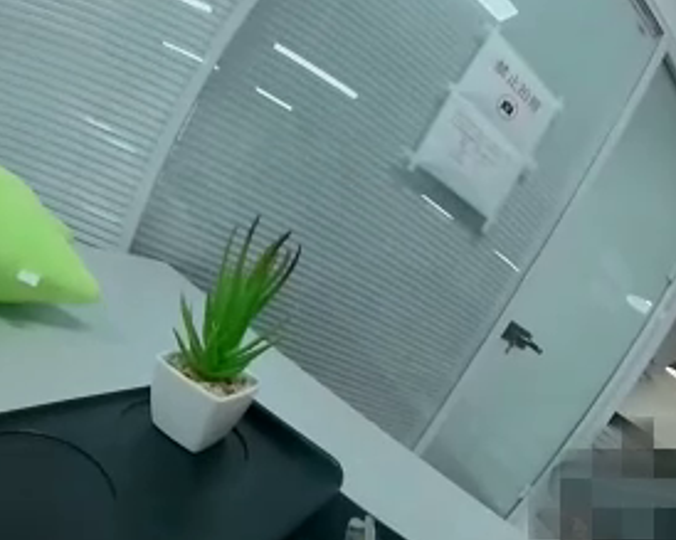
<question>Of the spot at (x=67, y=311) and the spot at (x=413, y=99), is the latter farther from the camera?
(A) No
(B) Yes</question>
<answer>B</answer>
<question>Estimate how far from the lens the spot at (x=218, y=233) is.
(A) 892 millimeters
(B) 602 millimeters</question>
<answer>A</answer>
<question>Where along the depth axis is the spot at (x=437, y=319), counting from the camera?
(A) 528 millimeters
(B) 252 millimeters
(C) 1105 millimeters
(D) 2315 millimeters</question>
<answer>C</answer>
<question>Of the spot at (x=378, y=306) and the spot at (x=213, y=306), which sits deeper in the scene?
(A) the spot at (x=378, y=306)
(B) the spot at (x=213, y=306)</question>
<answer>A</answer>
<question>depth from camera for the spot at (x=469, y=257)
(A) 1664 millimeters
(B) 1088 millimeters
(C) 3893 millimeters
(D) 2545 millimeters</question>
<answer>B</answer>
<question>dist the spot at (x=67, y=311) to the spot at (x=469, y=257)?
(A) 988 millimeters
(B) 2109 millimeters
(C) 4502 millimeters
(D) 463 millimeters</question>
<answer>A</answer>
